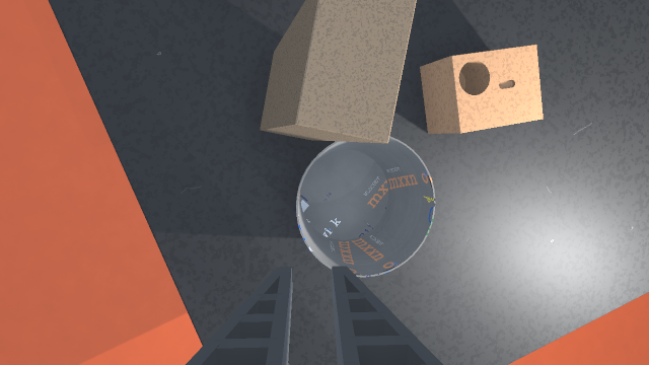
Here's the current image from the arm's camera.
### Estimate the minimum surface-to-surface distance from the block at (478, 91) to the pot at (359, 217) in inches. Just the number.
2.3

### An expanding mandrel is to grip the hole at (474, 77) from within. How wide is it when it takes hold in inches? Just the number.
1.4

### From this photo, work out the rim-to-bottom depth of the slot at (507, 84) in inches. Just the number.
0.2

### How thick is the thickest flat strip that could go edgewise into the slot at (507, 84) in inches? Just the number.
0.3

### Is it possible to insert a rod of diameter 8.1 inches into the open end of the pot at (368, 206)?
No

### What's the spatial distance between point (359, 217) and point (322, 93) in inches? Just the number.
11.5

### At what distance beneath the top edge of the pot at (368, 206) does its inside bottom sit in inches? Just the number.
3.3

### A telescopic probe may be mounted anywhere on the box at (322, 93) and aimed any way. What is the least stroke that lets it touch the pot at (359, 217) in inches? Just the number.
0.2

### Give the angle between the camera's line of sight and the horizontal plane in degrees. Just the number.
76

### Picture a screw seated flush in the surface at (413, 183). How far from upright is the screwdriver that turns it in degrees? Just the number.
79

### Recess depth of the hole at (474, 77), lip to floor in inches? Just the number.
1.9

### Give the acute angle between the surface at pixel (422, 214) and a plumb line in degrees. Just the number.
10

